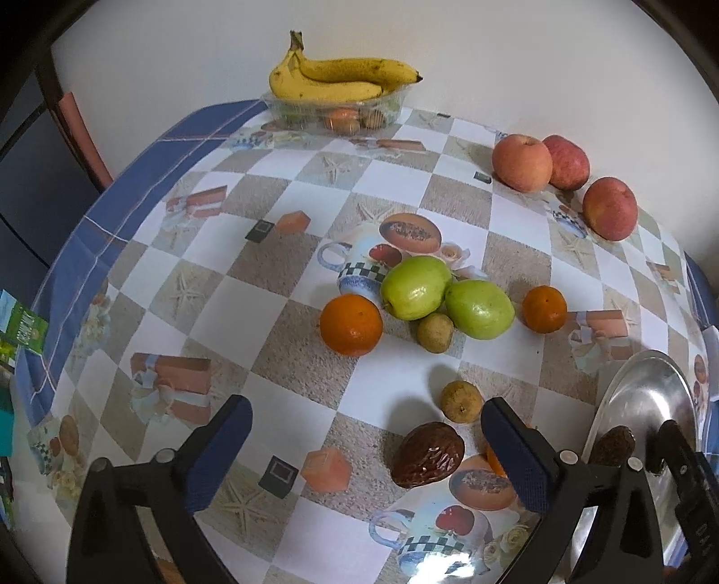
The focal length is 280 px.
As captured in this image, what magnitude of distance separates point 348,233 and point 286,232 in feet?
0.18

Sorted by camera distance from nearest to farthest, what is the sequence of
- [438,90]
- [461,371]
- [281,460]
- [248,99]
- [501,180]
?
1. [281,460]
2. [461,371]
3. [501,180]
4. [438,90]
5. [248,99]

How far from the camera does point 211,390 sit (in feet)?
0.57

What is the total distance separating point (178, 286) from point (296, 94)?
0.28 meters

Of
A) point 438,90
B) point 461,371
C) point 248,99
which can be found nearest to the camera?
point 461,371

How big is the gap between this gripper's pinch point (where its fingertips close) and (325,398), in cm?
5.2

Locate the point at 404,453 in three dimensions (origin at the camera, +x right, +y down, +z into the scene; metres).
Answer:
(0.022, 0.075, 0.137)

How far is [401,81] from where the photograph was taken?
0.24 meters

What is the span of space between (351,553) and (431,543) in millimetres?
51

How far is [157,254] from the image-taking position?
0.751 ft

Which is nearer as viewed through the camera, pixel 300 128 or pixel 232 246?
pixel 232 246

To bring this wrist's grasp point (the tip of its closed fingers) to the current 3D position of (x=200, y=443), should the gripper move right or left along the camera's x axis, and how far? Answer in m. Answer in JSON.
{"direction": "left", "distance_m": 0.052}

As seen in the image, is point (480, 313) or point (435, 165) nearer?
point (480, 313)

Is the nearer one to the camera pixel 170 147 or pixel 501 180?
pixel 501 180

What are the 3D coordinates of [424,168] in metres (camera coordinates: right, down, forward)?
(0.066, -0.161, 0.265)

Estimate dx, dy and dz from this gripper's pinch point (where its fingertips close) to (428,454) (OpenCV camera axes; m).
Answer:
(0.034, 0.039, 0.000)

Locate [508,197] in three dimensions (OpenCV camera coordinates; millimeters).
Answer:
(154, -126, 246)

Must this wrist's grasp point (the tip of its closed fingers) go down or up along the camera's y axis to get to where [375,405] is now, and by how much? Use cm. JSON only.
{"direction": "down", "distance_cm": 2.2}

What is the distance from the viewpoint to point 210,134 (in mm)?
344

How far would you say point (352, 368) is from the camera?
0.18 metres

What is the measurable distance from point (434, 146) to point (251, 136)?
0.859 feet

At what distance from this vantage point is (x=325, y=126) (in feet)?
1.01

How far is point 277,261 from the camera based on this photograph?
0.716 feet

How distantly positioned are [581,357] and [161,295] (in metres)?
0.38

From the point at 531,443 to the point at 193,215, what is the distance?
1.103 feet

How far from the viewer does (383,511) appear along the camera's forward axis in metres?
0.14

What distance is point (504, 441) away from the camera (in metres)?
0.09
